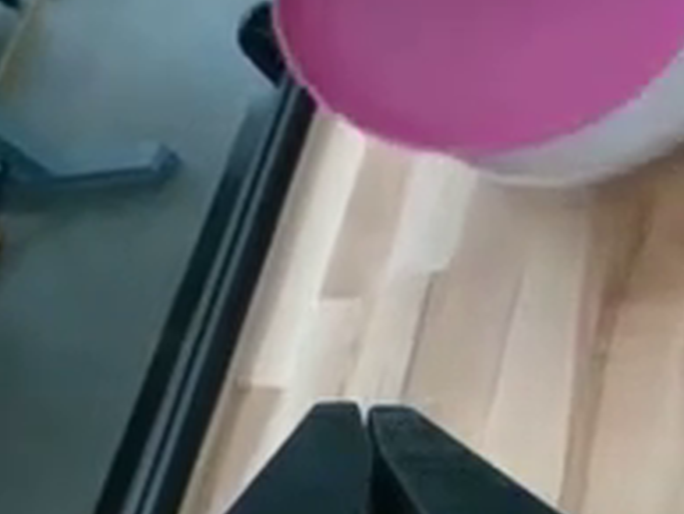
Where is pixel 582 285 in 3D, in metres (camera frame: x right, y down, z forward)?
(0.112, 0.013, 0.547)

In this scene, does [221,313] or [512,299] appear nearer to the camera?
[512,299]

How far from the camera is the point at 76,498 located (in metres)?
2.072

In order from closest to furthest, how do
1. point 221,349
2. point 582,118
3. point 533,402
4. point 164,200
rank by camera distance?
point 582,118
point 533,402
point 221,349
point 164,200

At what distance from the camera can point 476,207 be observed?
61.0 centimetres

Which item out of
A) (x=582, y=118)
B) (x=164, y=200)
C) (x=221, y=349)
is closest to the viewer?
(x=582, y=118)

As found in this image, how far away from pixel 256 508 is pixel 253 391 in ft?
1.875

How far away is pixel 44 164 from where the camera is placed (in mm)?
2467

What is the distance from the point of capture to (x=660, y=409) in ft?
1.616

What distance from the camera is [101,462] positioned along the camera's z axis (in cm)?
207.5

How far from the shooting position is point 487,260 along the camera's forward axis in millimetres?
589

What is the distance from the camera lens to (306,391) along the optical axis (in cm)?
62.2

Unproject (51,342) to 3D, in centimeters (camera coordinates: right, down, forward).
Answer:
(-60.5, 17.6, 235.2)

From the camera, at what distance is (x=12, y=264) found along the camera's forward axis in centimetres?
257.7

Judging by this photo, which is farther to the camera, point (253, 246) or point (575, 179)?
point (253, 246)

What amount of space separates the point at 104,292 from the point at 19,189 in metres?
0.516

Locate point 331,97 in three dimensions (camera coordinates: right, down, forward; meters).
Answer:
(-0.005, -0.070, 0.508)

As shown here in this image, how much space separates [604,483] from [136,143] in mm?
2136

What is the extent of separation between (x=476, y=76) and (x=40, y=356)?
1.980m

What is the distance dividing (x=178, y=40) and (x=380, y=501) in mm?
2625

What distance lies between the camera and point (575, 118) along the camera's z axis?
0.480m

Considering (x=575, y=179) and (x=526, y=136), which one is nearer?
(x=526, y=136)

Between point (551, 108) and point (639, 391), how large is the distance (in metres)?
0.127
